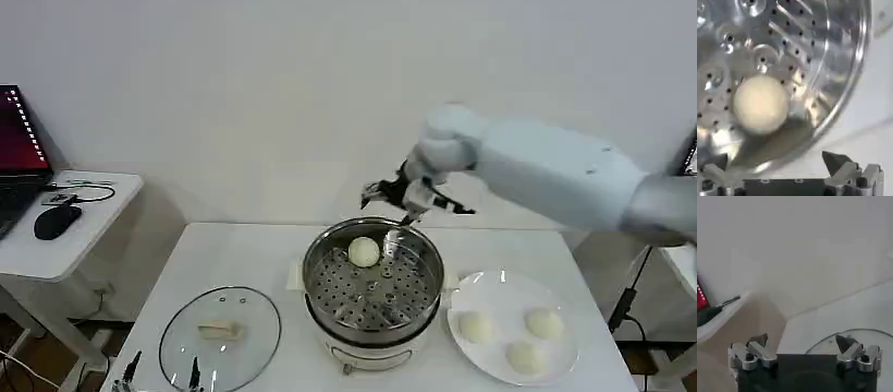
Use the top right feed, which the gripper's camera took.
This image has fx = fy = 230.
Distance (the pot @ x=714, y=61, the spot at x=879, y=76) ... 489 millimetres
depth at the pot @ x=714, y=61 ... 267 millimetres
estimated depth of the spot at x=875, y=86 ... 647 millimetres
camera range to the spot at x=874, y=81 ... 638 millimetres
